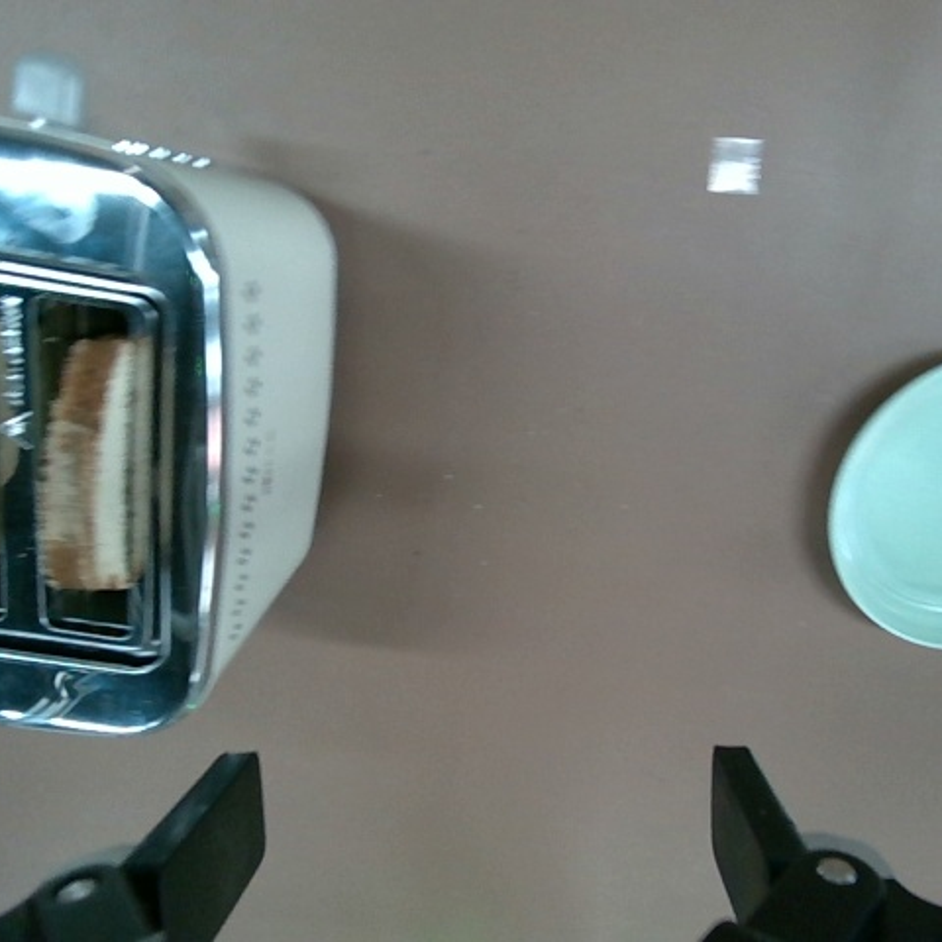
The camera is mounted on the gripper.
Query: If the toaster at x=269, y=432 slid sideways at a constant speed, which way, left or right, would get it out of the photo later?
Result: Right
Query: Seen from the camera, would moving rightward make the gripper's sideways miss of the toaster at x=269, y=432 worse?
Result: Yes
